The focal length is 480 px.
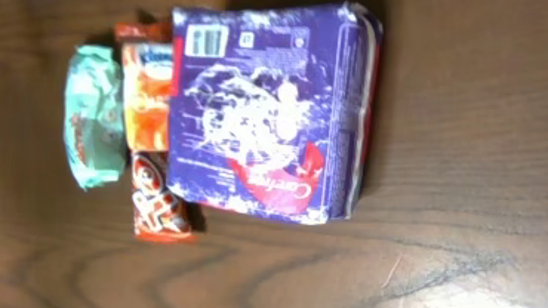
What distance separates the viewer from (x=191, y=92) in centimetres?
30.2

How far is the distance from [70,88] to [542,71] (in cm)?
34.0

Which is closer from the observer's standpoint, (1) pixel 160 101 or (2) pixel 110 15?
(1) pixel 160 101

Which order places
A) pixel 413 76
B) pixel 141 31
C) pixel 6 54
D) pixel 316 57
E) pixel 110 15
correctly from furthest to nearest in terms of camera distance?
pixel 6 54, pixel 110 15, pixel 141 31, pixel 413 76, pixel 316 57

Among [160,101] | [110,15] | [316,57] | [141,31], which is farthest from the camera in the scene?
[110,15]

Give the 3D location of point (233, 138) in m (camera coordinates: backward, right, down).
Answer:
(-0.283, -0.022, -0.009)

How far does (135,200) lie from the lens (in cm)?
37.9

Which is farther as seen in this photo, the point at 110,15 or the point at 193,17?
the point at 110,15

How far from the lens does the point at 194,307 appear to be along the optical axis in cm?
39.7

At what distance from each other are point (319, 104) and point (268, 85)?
3.1cm

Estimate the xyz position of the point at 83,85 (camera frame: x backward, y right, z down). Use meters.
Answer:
(-0.390, -0.145, -0.053)

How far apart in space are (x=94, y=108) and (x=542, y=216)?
12.93 inches

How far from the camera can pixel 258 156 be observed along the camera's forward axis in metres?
0.277

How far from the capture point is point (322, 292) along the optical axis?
0.329m

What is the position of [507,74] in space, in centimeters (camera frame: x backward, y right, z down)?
(-25.4, 12.9, -4.4)

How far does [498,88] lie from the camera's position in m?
0.257

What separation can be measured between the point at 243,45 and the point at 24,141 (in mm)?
332

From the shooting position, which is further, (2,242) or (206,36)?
(2,242)

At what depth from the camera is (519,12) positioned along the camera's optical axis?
0.818ft

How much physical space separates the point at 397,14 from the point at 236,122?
0.117 meters

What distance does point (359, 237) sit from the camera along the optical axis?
1.018 ft

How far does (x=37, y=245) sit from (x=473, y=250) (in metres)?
0.431

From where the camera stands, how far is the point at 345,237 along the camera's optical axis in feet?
1.036
